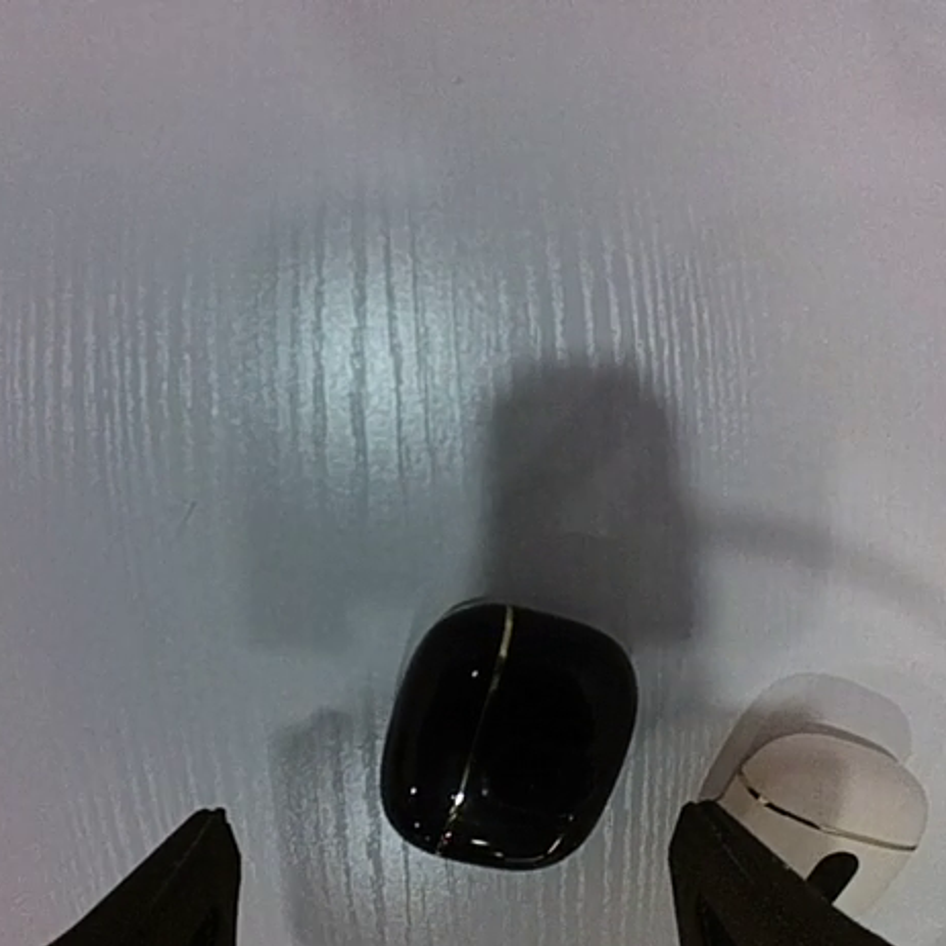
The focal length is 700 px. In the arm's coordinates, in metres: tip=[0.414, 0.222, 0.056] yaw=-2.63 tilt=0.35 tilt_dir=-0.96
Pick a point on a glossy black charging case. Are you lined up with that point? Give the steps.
Glossy black charging case: pixel (517, 699)
Where the gripper would land: (458, 771)
Gap right in the picture ≈ 0.011 m
Gap up in the picture ≈ 0.013 m
Picture right, in the arm's axes = (cos(yaw), sin(yaw)) = (cos(-2.63), sin(-2.63)) = (-0.872, -0.490)
Picture up, in the arm's axes = (-sin(yaw), cos(yaw)) = (0.490, -0.872)
Move = gap right · picture right + gap up · picture up = 0.011 · (-0.872, -0.490) + 0.013 · (0.490, -0.872) = (-0.003, -0.017) m
Goal = tip + move = (0.414, 0.222) + (-0.003, -0.017) = (0.411, 0.205) m
Distance to move = √((-0.003)² + (-0.017)²) = 0.017 m
Lined up (within 0.02 m)? 0.017 < 0.02, so yes
